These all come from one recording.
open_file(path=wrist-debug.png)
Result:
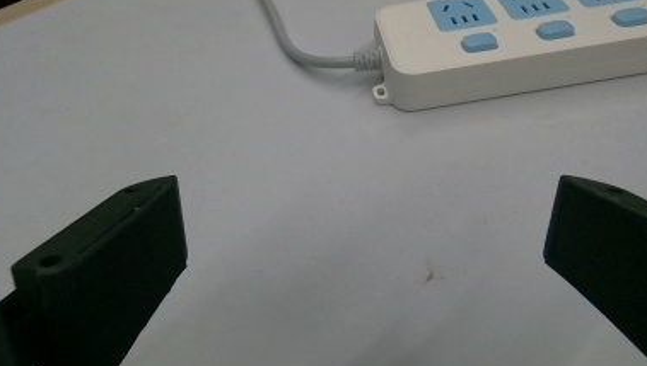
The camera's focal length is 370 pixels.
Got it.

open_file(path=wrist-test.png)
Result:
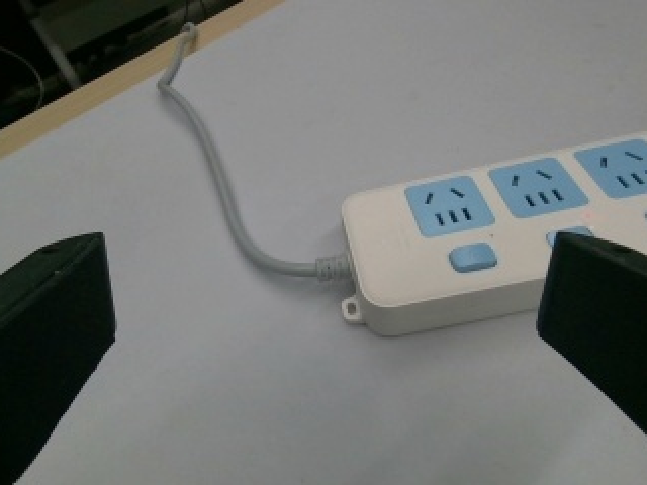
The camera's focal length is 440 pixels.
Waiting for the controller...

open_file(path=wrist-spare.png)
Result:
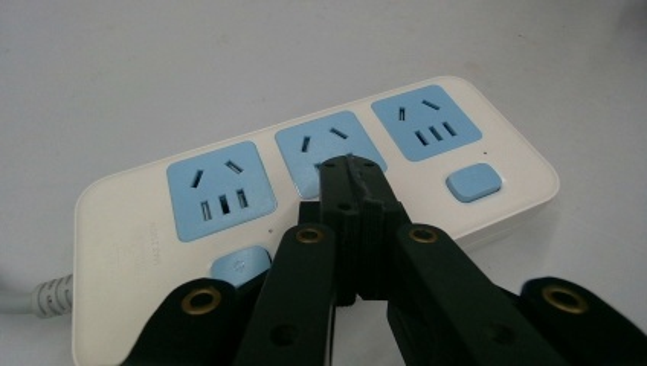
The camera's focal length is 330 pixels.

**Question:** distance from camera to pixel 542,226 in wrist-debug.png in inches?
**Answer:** 6.5 in

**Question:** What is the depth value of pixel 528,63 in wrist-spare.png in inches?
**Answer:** 7.7 in

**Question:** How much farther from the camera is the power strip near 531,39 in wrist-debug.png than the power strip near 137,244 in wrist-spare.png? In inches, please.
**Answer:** 3.5 in

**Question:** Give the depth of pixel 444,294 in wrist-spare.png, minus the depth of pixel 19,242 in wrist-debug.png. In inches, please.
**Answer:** -5.9 in

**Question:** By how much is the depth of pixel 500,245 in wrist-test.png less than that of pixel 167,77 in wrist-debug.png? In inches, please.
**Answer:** 3.0 in

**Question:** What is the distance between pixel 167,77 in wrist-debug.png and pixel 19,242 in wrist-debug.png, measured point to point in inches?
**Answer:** 5.4 in

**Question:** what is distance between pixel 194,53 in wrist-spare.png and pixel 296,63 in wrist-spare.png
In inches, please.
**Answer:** 2.6 in

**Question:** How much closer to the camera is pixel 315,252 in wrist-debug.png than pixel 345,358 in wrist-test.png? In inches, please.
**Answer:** 1.1 in

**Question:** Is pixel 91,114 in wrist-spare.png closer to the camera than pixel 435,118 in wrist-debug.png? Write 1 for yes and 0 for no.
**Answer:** 1

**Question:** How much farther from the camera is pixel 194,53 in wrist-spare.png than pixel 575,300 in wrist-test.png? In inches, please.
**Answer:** 4.5 in

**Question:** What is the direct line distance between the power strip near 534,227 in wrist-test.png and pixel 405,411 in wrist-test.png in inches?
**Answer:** 3.9 in

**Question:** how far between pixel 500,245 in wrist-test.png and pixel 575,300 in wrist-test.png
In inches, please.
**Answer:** 4.3 in

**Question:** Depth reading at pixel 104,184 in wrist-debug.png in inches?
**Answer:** 8.7 in

